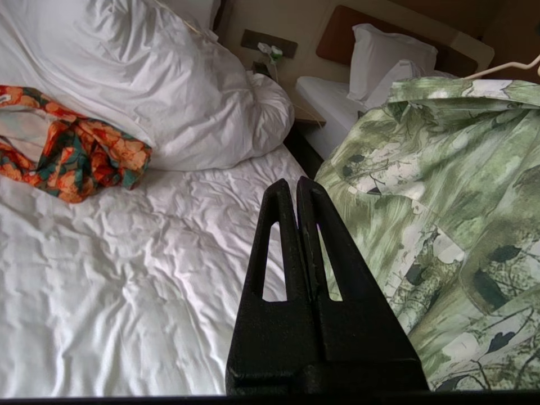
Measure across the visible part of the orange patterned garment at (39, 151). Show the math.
True size ≈ 20.1 cm
Edge pixels: (27, 182), (60, 104)
Size in pixels = sqrt((60 - 27)^2 + (182 - 104)^2) = 85 px
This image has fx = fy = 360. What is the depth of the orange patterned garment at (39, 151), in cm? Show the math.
Depth = focal length * true size / size in pixels = 360 * 20.1 / 85 = 85.1 cm
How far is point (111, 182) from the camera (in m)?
0.877
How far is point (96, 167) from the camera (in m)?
0.829
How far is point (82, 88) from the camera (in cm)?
90.7
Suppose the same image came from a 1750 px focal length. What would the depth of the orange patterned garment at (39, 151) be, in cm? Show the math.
Depth = focal length * true size / size in pixels = 1750 * 20.1 / 85 = 413.8 cm
